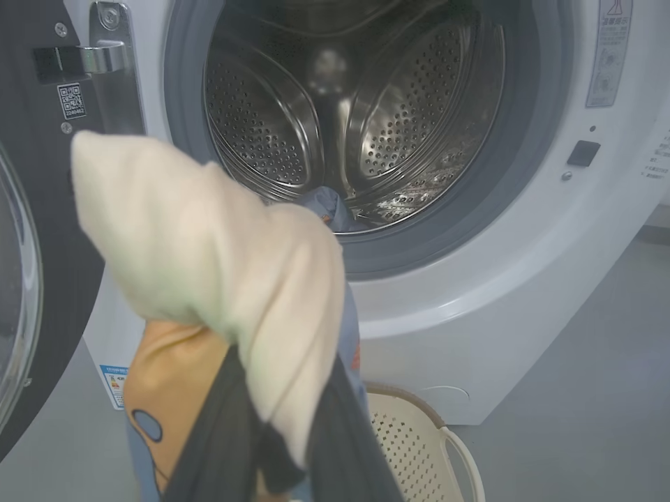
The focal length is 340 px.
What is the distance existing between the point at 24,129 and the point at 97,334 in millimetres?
273

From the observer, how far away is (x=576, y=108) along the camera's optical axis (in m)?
0.286

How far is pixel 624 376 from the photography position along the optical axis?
2.287 feet

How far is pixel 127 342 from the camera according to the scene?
36.2cm

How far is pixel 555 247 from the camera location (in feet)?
1.157

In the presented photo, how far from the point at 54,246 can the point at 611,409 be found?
0.835 metres

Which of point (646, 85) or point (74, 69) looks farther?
point (646, 85)

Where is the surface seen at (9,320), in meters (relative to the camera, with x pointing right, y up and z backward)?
(-0.156, -0.034, -0.140)

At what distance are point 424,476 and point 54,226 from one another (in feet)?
1.597

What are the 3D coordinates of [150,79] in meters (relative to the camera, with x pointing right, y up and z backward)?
(-0.136, 0.127, -0.229)

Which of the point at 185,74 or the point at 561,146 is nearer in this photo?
the point at 185,74

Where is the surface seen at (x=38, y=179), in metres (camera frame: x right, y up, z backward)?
(-0.172, 0.042, -0.172)

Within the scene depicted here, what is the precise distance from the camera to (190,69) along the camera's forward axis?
0.754 ft

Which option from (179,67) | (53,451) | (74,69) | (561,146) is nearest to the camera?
(74,69)

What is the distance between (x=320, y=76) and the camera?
540 mm

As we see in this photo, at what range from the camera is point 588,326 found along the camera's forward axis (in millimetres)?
801

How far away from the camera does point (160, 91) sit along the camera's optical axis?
9.24 inches

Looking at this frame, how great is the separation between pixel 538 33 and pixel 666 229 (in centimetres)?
134.9

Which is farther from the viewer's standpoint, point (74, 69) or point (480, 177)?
point (480, 177)

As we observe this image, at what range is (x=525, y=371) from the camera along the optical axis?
46.8 cm

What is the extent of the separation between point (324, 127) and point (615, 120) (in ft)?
1.263

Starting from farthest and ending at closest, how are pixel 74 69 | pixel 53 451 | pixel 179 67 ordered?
pixel 53 451 > pixel 179 67 > pixel 74 69

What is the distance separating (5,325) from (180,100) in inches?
7.33
